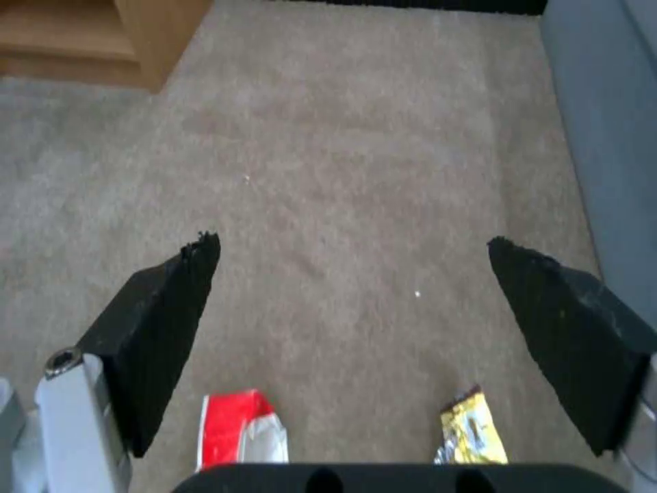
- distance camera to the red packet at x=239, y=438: 0.330 m.
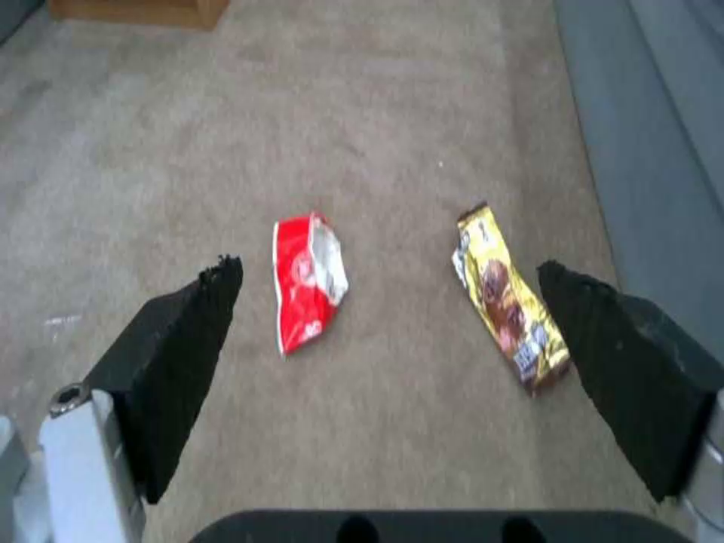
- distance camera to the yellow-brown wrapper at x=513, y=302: 0.487 m.
